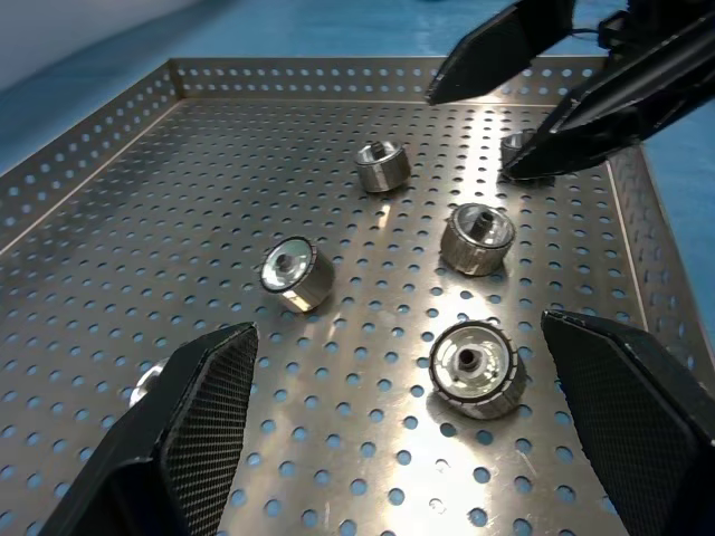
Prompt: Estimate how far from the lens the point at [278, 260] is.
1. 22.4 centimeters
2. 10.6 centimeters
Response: 1. 22.4 centimeters

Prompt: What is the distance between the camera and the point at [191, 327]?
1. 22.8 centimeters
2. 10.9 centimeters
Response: 1. 22.8 centimeters

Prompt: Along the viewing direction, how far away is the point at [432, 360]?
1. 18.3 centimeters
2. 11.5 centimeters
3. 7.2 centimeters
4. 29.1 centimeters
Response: 1. 18.3 centimeters

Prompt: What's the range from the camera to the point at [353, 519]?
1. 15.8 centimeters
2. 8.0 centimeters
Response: 1. 15.8 centimeters

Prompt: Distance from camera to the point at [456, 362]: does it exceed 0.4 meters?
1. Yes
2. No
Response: 2. No

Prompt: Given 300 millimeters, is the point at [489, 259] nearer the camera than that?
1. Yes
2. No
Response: 1. Yes

